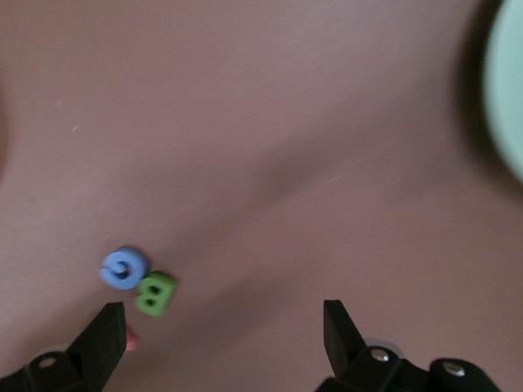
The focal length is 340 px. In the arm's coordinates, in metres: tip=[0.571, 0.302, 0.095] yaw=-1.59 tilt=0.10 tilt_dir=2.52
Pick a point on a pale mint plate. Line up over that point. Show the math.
Pale mint plate: at (502, 81)
Spot straight below the gripper: (238, 236)
Offset right in the image ~ 0.177 m
Offset up in the image ~ 0.111 m
Image right, in the arm's axes = (cos(yaw), sin(yaw)) = (cos(-1.59), sin(-1.59)) = (-0.019, -1.000)
Image up, in the arm's axes = (-sin(yaw), cos(yaw)) = (1.000, -0.019)
Move = offset right * image right + offset up * image up = 0.177 * (-0.019, -1.000) + 0.111 * (1.000, -0.019) = (0.108, -0.179) m
New position = tip + move = (0.571, 0.302) + (0.108, -0.179) = (0.679, 0.123) m
Distance to move = sqrt(0.108**2 + (-0.179)**2) = 0.209 m
Lined up before moving (within 0.02 m)? 0.209 >= 0.02, so no
